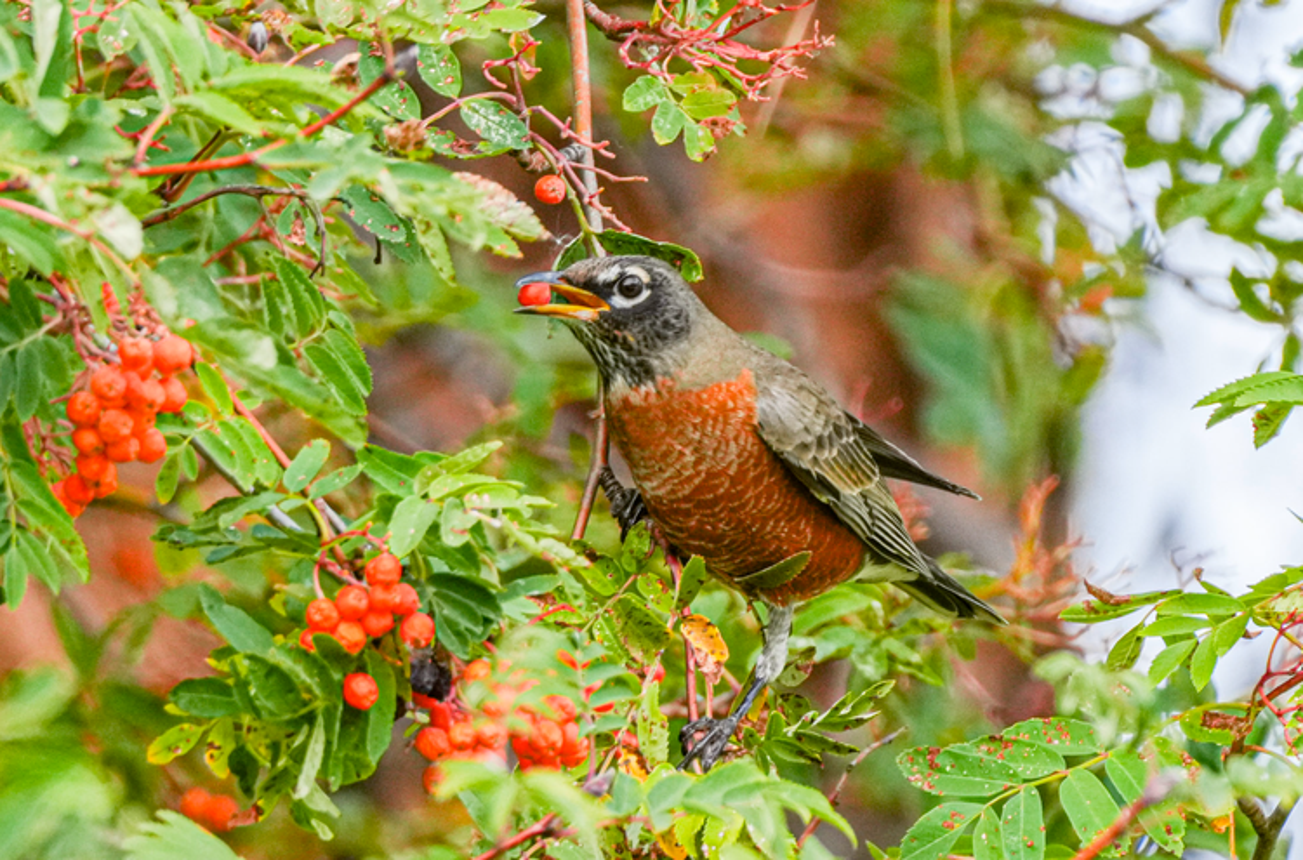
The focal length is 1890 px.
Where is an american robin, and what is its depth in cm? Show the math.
Location: (744, 459)
Edges: (581, 264), (998, 622)
Size in pixels = √((998 - 581)² + (622 - 264)²) = 550 px
True size ≈ 18.5 cm
Distance from the camera = focal length · true size / size in pixels = 1890 · 18.5 / 550 = 63.6 cm
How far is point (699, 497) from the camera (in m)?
0.618
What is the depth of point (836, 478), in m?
0.664
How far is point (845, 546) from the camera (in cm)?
68.0
